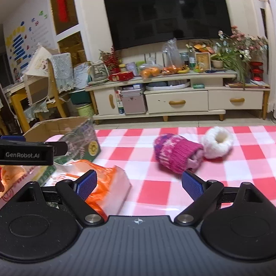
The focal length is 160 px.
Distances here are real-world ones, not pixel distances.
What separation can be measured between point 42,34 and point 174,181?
2254mm

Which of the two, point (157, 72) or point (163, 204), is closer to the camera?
point (163, 204)

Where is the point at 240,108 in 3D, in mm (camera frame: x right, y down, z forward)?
(859, -258, 1104)

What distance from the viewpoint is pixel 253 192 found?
0.07 meters

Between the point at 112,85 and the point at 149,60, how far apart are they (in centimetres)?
43.7

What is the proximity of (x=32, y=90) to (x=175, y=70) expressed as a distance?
1256 mm

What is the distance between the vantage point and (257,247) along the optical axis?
0.03m

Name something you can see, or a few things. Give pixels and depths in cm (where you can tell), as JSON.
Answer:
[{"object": "white fluffy yarn ring", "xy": [217, 142]}, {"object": "magenta knitted hat", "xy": [175, 154], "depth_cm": 33.9}]

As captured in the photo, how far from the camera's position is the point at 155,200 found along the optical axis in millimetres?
310

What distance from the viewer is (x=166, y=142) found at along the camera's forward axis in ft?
1.21

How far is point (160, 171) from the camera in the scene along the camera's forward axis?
0.38m

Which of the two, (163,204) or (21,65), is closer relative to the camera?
(163,204)

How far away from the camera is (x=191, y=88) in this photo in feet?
3.83

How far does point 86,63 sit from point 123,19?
59.3 cm

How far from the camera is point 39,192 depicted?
2.84 inches

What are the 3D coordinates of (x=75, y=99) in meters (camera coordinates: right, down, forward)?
(-0.641, -0.391, 1.499)

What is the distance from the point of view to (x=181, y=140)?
0.36m

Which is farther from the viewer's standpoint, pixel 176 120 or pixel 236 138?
pixel 176 120
